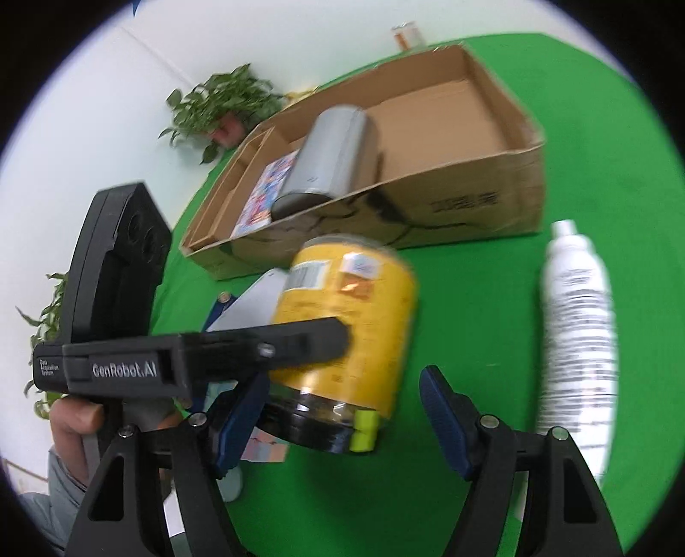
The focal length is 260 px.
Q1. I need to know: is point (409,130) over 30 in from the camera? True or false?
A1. false

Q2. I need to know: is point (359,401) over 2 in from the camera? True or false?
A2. true

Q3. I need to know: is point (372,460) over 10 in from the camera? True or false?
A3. false

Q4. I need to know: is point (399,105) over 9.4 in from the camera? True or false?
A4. true

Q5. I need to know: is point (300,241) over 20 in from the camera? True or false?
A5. false

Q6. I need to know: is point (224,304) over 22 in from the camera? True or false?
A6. false

